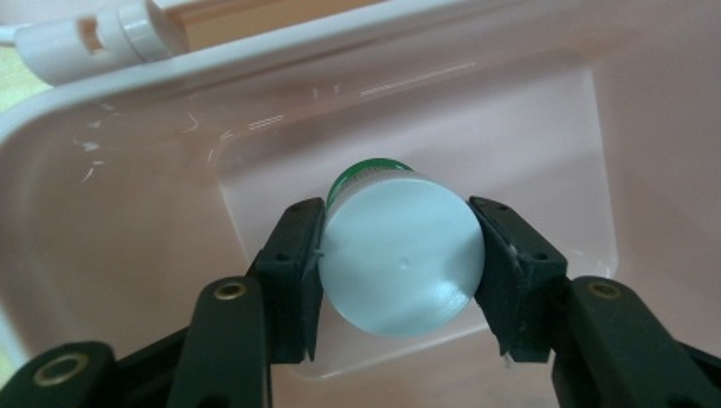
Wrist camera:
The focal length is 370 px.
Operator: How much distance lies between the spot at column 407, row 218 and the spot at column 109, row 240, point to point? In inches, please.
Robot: 3.0 inches.
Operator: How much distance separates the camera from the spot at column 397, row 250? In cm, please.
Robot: 8.9 centimeters.
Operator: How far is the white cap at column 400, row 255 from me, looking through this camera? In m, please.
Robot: 0.089 meters.
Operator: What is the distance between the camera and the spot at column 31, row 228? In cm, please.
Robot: 7.1 centimeters.
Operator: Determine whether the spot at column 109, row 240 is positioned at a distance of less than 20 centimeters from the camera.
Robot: Yes.
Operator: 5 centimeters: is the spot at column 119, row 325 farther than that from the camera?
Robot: Yes.
